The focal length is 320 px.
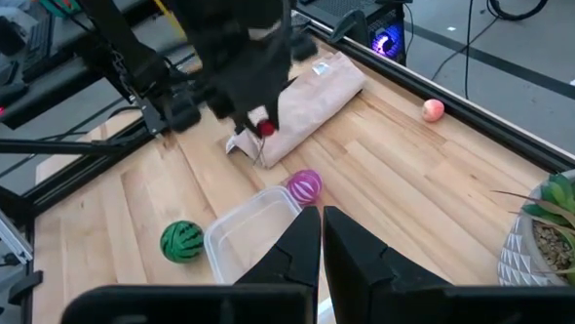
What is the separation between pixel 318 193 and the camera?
45.6cm

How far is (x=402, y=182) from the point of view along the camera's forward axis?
444 millimetres

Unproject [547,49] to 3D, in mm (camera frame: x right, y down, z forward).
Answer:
(1366, -592, 1619)

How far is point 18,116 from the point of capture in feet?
2.901

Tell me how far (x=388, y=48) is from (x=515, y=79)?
85.4cm

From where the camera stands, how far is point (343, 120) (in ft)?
1.807

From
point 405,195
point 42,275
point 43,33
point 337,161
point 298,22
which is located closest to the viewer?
point 405,195

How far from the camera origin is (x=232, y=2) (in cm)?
23.7

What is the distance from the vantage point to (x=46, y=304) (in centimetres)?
50.5

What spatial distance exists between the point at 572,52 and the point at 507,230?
1796mm

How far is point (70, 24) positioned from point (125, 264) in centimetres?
83.7

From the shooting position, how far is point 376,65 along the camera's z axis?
23.50 inches

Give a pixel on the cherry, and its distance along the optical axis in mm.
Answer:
(267, 126), 402 mm

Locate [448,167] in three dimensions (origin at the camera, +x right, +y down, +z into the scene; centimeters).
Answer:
(22.6, 0.8, 43.5)

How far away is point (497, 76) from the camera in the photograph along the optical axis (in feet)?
5.291

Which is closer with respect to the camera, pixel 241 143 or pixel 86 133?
pixel 241 143

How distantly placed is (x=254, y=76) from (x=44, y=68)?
0.973 metres

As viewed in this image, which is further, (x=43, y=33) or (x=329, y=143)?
(x=43, y=33)
